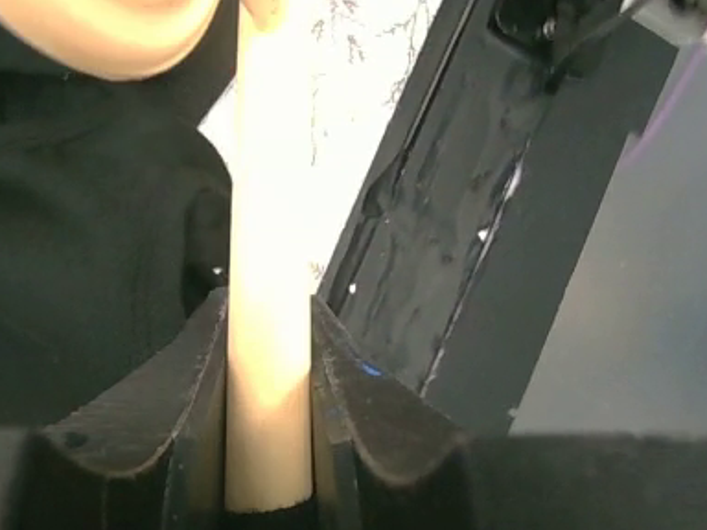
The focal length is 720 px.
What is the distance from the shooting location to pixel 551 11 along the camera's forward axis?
0.431m

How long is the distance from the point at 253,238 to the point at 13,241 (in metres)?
0.221

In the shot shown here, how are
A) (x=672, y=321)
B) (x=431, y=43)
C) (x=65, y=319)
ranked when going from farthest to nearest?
(x=672, y=321), (x=431, y=43), (x=65, y=319)

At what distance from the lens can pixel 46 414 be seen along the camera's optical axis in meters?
0.296

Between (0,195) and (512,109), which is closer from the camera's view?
(0,195)

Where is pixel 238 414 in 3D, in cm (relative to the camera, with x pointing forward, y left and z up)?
(10.6, 1.7, -2.2)

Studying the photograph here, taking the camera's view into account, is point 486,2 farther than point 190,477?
Yes

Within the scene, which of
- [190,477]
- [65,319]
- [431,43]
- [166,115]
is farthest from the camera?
[431,43]

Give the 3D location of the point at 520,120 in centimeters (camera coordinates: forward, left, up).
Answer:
(42.9, -9.6, 8.5)

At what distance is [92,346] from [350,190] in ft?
0.563

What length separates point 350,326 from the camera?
1.324 ft

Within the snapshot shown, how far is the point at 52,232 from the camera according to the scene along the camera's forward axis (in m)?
0.295

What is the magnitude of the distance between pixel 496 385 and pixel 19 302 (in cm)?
26.2

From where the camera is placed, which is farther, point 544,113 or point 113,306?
point 544,113

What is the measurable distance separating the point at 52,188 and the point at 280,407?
0.759ft

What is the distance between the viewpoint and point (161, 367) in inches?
3.86

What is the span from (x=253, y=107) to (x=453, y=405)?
0.331m

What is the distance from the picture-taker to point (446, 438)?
7.8 centimetres

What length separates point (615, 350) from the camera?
1.454 feet

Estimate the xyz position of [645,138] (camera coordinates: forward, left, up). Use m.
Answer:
(0.450, -0.175, 0.077)

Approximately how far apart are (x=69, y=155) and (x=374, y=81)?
17.8 cm

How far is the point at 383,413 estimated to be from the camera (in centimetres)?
8.5

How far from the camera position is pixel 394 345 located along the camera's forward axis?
0.409 meters
